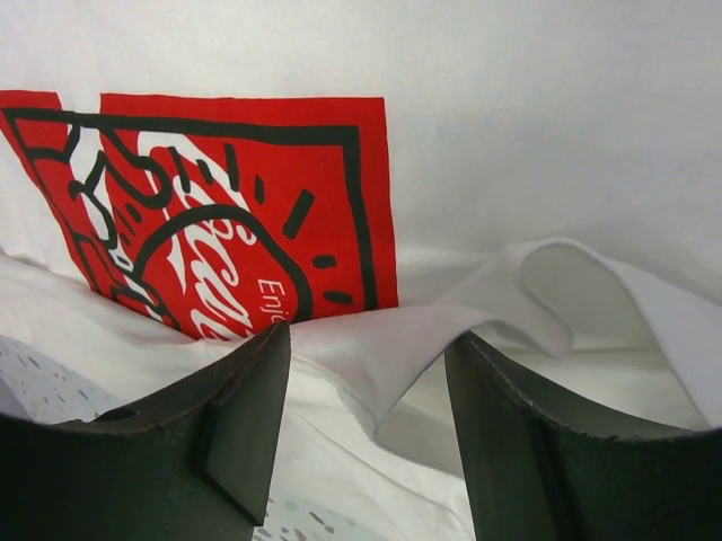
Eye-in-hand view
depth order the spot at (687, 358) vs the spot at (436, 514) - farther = The spot at (436, 514).
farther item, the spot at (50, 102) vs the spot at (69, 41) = The spot at (50, 102).
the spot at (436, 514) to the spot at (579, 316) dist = 14.5 cm.
